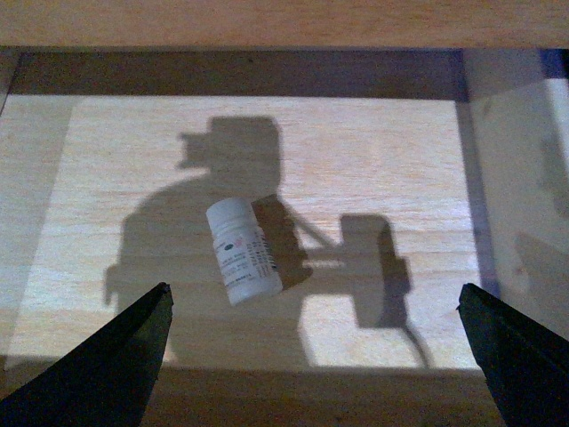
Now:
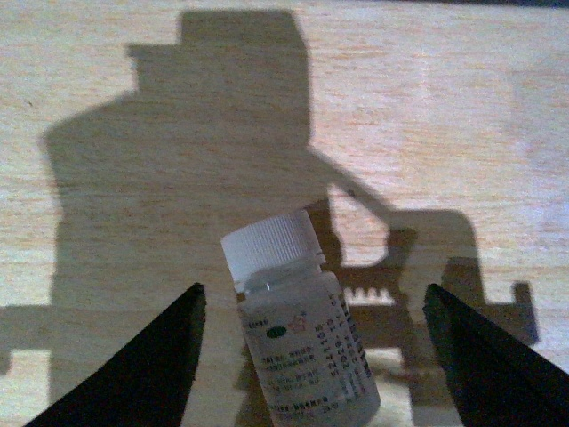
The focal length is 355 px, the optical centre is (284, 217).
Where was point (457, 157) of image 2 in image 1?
[333, 173]
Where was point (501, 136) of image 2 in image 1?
[357, 162]
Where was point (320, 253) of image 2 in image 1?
[252, 215]
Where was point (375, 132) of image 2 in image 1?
[289, 162]
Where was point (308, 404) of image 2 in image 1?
[241, 277]
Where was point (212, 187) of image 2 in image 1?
[203, 192]
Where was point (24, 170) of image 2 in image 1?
[105, 186]
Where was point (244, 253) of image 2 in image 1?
[215, 214]
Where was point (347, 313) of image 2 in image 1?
[264, 242]
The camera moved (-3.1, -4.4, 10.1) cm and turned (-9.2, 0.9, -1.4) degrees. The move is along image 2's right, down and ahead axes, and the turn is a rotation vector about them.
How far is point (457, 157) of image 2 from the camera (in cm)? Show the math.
Match in image 1: (333, 173)
Lens distortion: small
Corrected for the turn = (333, 173) rotated by (9.2, -0.9, 1.4) degrees = (331, 115)
Shift in x = 331 - 457 = -126 px
Pixels from centre = 331 - 284 = 47 px
Depth = (focal length · move right - pixels from centre · move ahead) / shift = (355 · (-3.1) - 47 · 10.1) / (-126) = (-1100.5 - 474.7) / (-126) = -1575.2 / (-126) = 12.5 cm
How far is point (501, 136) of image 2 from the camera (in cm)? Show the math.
Match in image 1: (357, 162)
Lens distortion: small
Corrected for the turn = (357, 162) rotated by (9.2, -0.9, 1.4) degrees = (356, 104)
Shift in x = 356 - 501 = -145 px
Pixels from centre = 356 - 284 = 72 px
Depth = (focal length · move right - pixels from centre · move ahead) / shift = (355 · (-3.1) - 72 · 10.1) / (-145) = (-1100.5 - 727.2) / (-145) = -1827.7 / (-145) = 12.6 cm
